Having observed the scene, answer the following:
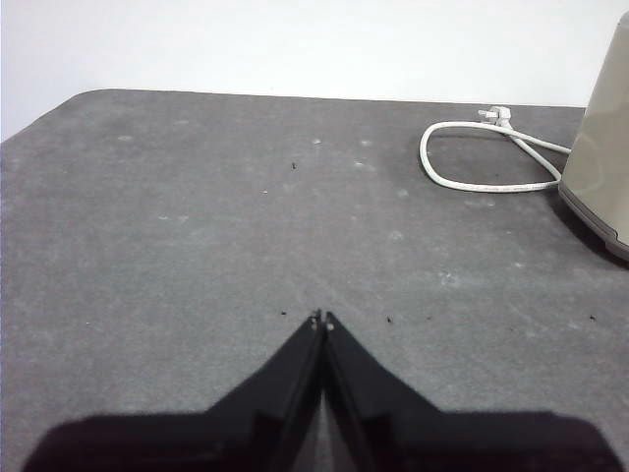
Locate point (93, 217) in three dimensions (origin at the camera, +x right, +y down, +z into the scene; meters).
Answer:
(-0.202, -0.017, 0.398)

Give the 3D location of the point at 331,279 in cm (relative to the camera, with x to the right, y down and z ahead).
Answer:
(0.8, 3.3, 34.2)

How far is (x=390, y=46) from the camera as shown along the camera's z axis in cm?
71.2

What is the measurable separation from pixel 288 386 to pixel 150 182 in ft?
1.373

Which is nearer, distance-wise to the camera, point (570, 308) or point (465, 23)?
point (570, 308)

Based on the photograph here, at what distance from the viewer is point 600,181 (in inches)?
14.95

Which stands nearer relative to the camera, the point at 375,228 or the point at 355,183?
the point at 375,228

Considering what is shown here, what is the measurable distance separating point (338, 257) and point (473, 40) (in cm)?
53.1

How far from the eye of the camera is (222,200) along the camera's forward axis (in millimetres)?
436

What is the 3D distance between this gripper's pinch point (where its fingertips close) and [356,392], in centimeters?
4.8

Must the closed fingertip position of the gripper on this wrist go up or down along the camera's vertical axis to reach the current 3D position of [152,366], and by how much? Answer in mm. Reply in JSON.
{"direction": "down", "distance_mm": 50}

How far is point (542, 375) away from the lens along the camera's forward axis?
274 mm

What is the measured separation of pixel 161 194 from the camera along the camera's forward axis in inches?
17.30

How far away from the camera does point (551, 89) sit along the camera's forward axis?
2.519 ft

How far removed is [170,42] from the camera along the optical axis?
27.12 inches

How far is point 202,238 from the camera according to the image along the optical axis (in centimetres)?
38.0

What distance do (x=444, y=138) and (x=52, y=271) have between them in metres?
0.489

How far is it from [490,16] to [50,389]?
2.444ft

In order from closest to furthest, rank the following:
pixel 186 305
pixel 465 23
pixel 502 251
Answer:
pixel 186 305
pixel 502 251
pixel 465 23

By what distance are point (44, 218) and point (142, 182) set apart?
98 millimetres

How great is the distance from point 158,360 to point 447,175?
37.4 cm

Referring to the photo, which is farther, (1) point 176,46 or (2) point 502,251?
(1) point 176,46

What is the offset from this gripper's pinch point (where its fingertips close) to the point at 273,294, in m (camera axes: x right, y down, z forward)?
(-0.035, 0.015, 0.192)

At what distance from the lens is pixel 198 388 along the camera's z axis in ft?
0.833

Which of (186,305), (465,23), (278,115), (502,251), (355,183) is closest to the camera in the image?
(186,305)

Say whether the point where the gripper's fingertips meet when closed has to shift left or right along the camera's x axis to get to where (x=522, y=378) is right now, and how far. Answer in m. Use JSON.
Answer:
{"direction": "right", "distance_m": 0.121}

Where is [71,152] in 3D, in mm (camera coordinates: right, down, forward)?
(-284, -95, 509)
